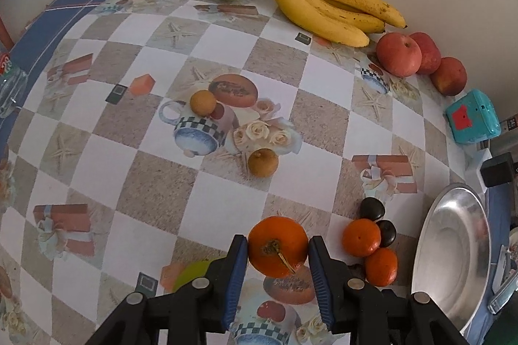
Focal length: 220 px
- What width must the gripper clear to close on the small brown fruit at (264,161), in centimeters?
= 2.7
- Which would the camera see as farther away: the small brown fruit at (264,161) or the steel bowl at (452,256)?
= steel bowl
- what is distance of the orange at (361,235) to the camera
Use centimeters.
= 19.0
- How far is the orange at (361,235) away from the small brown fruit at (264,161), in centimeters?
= 11.0
